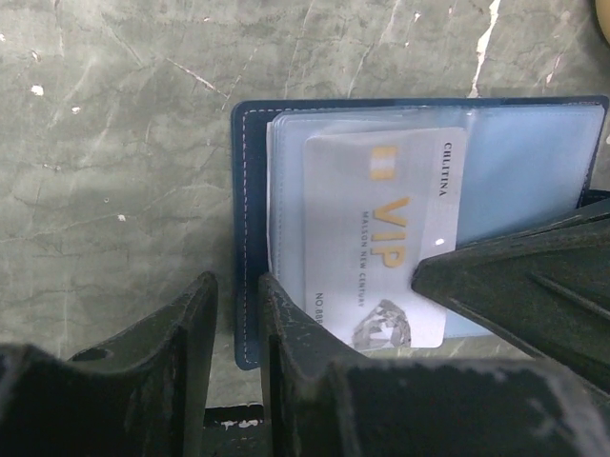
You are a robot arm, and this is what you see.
<question>Which way is the card holder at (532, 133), left or right of the gripper jaws?</question>
<answer>Right.</answer>
<question>What's the approach-axis offset to the card holder from the fingertips?</question>
<answer>47 mm.</answer>
